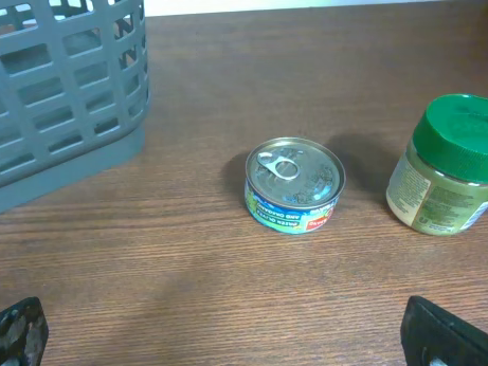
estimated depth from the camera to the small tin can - 25.8 cm
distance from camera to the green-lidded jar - 21.2 cm
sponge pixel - not found
